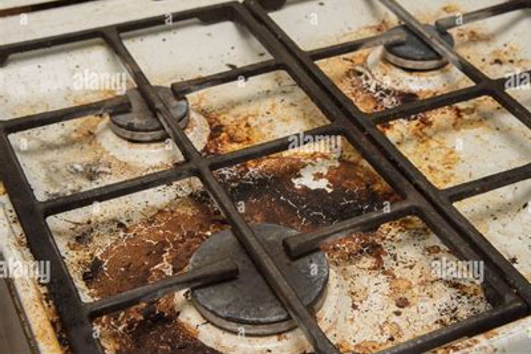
what depth is the burner cap at (251, 285) at
A rough figure will do.
Somewhere near 100 cm.
How far from the camera would you say the spot at pixel (445, 222) is? A rough figure will do.
The depth is 104 cm.
Report the point-to-point distance between the spot at pixel (461, 137) and the burner cap at (251, 285). A rough figure will do.
My estimate is 29 cm.
